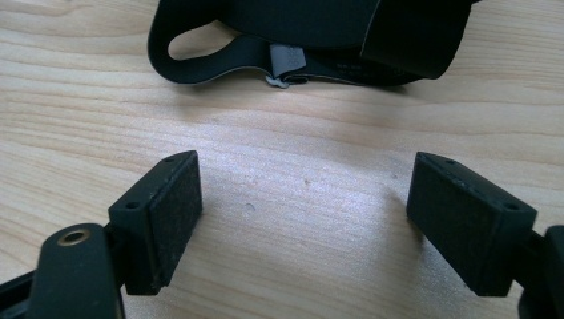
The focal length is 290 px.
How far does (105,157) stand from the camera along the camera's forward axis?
11.4 cm

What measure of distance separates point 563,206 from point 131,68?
18.8cm

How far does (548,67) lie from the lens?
13.9cm

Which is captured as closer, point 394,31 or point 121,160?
point 394,31

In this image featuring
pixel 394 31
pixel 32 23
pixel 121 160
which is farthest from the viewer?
pixel 32 23

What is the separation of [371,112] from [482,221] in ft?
0.231

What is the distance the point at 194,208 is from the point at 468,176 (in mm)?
77

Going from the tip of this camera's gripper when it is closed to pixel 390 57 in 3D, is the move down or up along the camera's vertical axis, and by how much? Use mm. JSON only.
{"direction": "up", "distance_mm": 42}

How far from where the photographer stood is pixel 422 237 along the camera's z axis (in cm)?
10.0

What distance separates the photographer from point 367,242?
0.099 meters

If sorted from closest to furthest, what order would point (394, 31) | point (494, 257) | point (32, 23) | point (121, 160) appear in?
point (494, 257) → point (394, 31) → point (121, 160) → point (32, 23)

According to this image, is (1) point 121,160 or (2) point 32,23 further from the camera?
(2) point 32,23

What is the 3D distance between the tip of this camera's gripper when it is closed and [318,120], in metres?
0.026

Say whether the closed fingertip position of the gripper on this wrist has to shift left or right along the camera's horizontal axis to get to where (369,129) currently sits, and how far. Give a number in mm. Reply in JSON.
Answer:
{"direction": "right", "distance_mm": 28}

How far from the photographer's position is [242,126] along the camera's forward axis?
121 mm

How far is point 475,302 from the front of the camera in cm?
9.1

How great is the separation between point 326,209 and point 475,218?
49mm

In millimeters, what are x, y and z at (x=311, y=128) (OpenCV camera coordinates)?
(13, -13, 121)

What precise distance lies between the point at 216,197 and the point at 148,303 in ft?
0.130

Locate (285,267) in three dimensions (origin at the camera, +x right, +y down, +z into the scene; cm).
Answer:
(0.1, 3.6, 9.6)

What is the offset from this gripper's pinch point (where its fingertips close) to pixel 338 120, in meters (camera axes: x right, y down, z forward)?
(0.015, -0.023, 0.010)

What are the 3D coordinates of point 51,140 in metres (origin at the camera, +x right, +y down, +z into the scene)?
(-0.095, -0.008, 0.118)

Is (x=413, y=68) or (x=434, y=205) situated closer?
(x=434, y=205)

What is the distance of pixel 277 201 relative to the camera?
10.6 cm

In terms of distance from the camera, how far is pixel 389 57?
0.102 m

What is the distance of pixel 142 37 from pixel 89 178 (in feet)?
0.254

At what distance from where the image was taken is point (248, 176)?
0.363 feet
